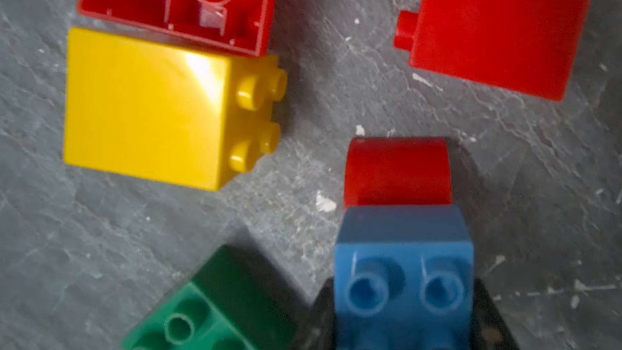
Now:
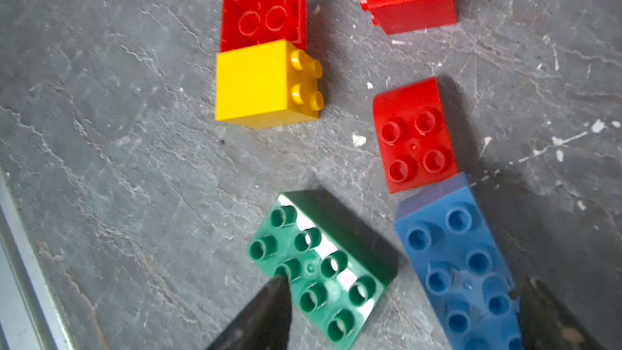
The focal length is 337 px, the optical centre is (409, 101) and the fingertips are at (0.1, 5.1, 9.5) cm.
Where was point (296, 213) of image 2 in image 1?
[212, 316]
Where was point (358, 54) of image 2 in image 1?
[352, 74]
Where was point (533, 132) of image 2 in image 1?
[556, 268]
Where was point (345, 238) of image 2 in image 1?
[277, 346]
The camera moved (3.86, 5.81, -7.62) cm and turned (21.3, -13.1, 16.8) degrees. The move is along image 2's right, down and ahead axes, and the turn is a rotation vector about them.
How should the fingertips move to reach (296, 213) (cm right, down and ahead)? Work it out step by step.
In image 1: (212, 316)
Lens distortion: small
With the camera's turn undone = (212, 316) rotated by (-21.3, 13.1, -16.8) degrees = (355, 582)
Shift in y = 582 − 213 = 369 px
Pixels from centre = 582 − 101 = 481 px
Depth = (focal length × move down − pixels from centre × move ahead) / shift = (337 × 5.81 − 481 × (-7.62)) / 369 = (1957.97 − (-3665.22)) / 369 = 5623.19 / 369 = 15.2 cm
Right of the camera ≈ -5.1 cm
Down from the camera ≈ 4.7 cm
Offset = (right, down, depth) − fingertips = (-5.1, 4.7, 15.2) − (0.1, 5.1, 9.5) = (-5.2, -0.4, 5.7) cm
Between the fingers? no
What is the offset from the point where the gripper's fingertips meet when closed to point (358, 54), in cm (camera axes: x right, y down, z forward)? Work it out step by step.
In image 1: (352, 74)
Lens distortion: small
With the camera's turn undone = (352, 74) rotated by (-21.3, 13.1, -16.8) degrees = (442, 207)
Shift in y = 207 − 54 = 153 px
Pixels from centre = 207 − 101 = 106 px
Depth = (focal length × move down − pixels from centre × move ahead) / shift = (337 × 5.81 − 106 × (-7.62)) / 153 = (1957.97 − (-807.72)) / 153 = 2765.69 / 153 = 18.1 cm
Right of the camera = (x − centre x) × depth / focal length = (358 − 409) × 18.1 / 337 = -2.7 cm
Down from the camera = (y − centre y) × depth / focal length = (54 − 101) × 18.1 / 337 = -2.5 cm
Offset = (right, down, depth) − fingertips = (-2.7, -2.5, 18.1) − (0.1, 5.1, 9.5) = (-2.8, -7.6, 8.6) cm
Between the fingers? no
